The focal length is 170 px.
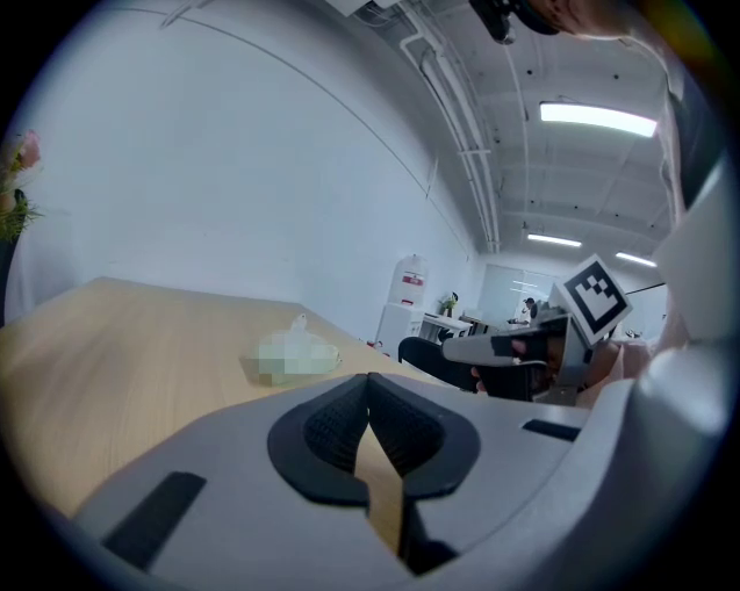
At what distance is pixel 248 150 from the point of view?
56.6cm

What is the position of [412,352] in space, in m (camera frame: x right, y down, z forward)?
(0.216, 0.287, 0.846)

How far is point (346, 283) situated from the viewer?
1211 mm

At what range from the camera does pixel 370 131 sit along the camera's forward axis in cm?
102.1

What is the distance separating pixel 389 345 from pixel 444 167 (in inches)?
94.77

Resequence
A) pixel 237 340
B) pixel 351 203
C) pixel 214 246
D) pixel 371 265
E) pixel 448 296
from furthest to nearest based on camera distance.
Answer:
pixel 448 296 > pixel 371 265 > pixel 351 203 > pixel 214 246 > pixel 237 340

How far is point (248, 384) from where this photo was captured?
0.244 meters

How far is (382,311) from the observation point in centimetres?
159.0

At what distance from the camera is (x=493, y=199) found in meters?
2.115

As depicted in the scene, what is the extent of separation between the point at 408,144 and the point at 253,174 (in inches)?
58.01

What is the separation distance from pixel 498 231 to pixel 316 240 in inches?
167.27

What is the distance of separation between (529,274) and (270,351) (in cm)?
540.4

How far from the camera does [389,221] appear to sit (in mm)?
1394

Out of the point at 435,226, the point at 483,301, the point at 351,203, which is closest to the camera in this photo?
the point at 351,203

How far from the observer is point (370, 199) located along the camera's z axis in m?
1.190

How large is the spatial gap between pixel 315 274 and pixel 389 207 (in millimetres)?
859

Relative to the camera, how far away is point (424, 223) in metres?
1.830

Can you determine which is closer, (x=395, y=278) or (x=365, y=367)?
(x=365, y=367)

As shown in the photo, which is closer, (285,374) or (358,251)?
(285,374)

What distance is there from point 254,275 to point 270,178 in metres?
0.491

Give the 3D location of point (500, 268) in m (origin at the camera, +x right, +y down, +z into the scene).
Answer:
(3.479, -0.700, 4.041)

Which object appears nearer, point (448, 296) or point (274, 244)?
point (274, 244)

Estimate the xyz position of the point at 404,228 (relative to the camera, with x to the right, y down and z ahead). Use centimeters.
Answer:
(32.9, -63.5, 156.8)
